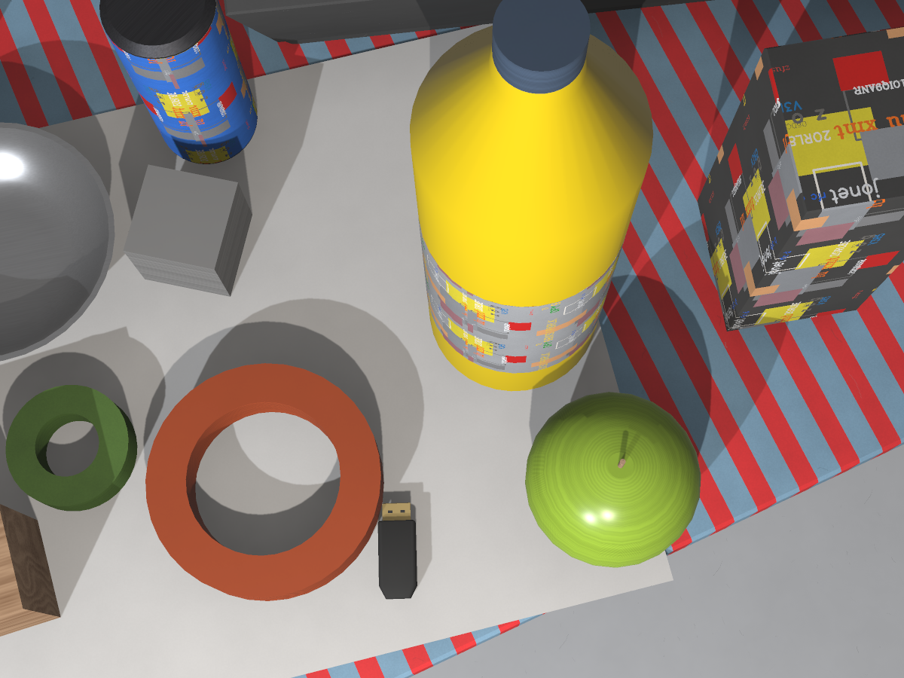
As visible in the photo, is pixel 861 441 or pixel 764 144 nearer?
pixel 764 144

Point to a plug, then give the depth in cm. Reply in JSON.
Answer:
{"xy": [397, 551], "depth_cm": 68.4}

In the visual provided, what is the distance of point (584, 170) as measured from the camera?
470 millimetres

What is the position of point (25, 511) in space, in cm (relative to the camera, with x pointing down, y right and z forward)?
(8.8, -21.6, 70.2)

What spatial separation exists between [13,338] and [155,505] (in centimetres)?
11.9

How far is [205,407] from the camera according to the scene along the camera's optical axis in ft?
2.264

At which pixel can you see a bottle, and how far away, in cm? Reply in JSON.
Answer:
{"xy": [525, 190], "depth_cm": 47.1}

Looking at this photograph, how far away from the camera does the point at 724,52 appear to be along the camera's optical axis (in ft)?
2.504

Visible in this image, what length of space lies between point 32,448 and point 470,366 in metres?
0.222

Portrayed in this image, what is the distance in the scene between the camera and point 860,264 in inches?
25.11

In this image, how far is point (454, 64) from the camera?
0.481 meters

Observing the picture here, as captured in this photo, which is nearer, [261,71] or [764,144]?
[764,144]

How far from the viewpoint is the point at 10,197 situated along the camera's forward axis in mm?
742

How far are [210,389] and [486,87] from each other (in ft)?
0.965

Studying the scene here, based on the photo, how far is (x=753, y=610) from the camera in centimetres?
147.7

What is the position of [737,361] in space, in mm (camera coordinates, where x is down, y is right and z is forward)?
(12, 148, 718)

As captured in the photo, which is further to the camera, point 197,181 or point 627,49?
point 627,49

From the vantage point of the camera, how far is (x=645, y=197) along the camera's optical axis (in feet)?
2.434

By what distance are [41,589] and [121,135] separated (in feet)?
0.812
